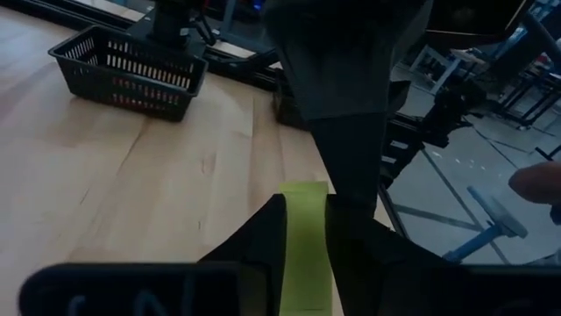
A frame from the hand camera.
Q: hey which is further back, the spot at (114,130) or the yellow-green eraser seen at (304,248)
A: The spot at (114,130).
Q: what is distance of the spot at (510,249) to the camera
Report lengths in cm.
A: 197.2 centimeters.
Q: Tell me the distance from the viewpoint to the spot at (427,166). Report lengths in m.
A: 2.544 meters.
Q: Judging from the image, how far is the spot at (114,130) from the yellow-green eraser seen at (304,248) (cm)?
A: 30.3 centimeters.
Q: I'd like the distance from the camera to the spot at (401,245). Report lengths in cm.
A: 6.6 centimeters.
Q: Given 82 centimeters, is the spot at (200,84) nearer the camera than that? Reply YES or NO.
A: YES.
